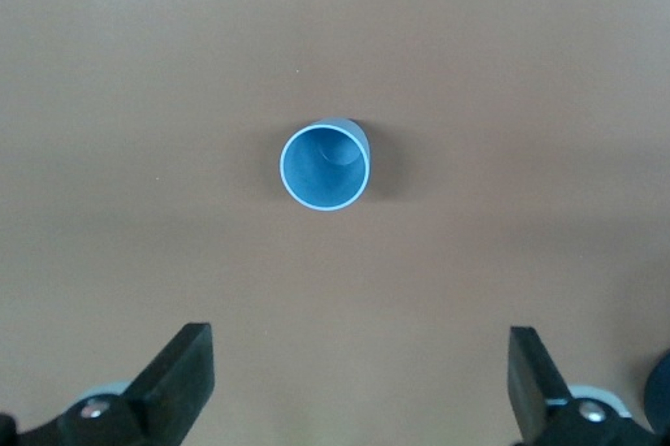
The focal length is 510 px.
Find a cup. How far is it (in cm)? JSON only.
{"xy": [324, 160], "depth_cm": 53.5}
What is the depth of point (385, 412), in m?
0.626
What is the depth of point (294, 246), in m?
0.576
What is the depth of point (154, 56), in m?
0.529
